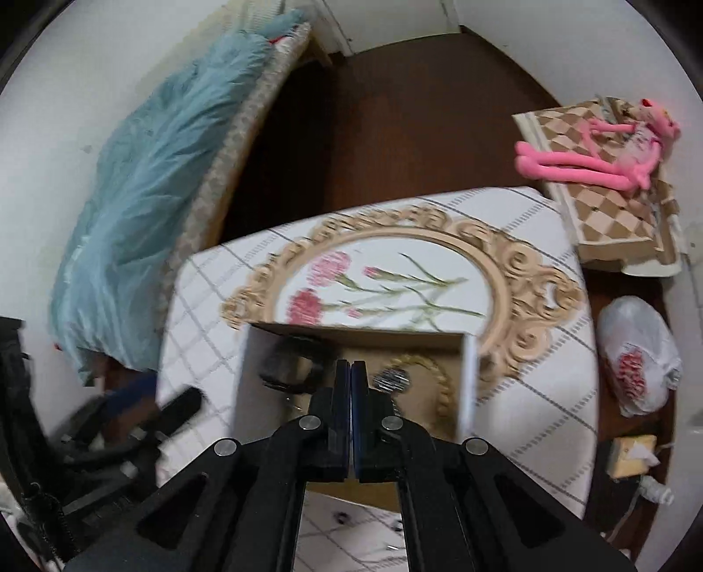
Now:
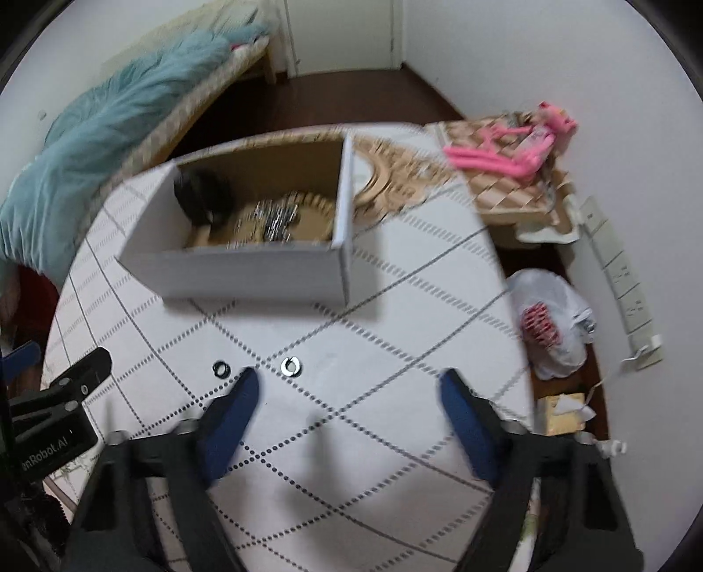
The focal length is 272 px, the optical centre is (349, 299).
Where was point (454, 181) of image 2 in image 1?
[581, 311]
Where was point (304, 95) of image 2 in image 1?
[367, 76]
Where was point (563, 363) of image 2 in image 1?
[645, 410]
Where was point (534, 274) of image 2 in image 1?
[634, 306]
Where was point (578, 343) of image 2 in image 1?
[662, 389]
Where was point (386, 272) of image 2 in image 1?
hidden
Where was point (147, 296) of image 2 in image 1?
hidden
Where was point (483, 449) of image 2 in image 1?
on the gripper
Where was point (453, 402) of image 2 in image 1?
on the gripper
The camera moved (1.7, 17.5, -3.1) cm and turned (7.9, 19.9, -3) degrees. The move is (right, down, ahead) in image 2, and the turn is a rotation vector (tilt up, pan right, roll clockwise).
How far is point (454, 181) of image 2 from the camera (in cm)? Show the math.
Same point in image 1: (581, 311)
Lens distortion: too large to triangulate
Estimated depth ≈ 25.9 cm
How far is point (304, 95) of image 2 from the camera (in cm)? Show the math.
Same point in image 1: (367, 76)
Lens distortion: too large to triangulate
Estimated depth ≈ 138.5 cm
